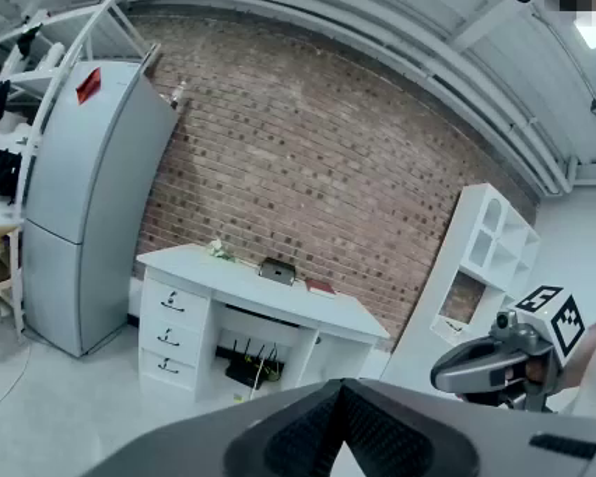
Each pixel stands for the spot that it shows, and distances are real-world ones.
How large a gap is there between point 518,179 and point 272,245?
2.543 meters

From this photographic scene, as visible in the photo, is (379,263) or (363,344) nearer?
(363,344)

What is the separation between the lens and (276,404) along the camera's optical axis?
74 millimetres

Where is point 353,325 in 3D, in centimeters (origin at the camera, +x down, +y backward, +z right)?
(40.2, -89.8, 24.9)

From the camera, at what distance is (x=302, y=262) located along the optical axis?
144.6 cm

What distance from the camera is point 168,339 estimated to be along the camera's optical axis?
0.883 m

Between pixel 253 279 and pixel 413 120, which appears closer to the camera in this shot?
pixel 253 279

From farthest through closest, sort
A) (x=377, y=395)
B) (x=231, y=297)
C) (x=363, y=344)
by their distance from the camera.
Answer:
(x=363, y=344)
(x=231, y=297)
(x=377, y=395)

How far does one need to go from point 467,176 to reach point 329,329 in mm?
1742

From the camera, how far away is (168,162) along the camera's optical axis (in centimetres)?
136.8

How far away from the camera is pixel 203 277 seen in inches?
34.47

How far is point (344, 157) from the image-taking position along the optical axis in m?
1.420

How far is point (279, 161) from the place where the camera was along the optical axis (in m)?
1.404

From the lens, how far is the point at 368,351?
92.9 cm

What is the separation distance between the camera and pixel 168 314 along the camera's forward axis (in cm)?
87.7

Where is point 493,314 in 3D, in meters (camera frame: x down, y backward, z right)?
(0.606, -1.258, 1.653)

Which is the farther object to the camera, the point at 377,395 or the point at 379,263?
the point at 379,263

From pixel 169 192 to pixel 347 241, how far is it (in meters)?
1.263

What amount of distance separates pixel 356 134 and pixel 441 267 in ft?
3.817

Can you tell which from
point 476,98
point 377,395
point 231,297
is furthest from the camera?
point 476,98

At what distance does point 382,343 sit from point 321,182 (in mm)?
1356

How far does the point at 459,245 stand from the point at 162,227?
2.077 m

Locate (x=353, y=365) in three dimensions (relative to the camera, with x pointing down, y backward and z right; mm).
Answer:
(711, -1017, 292)
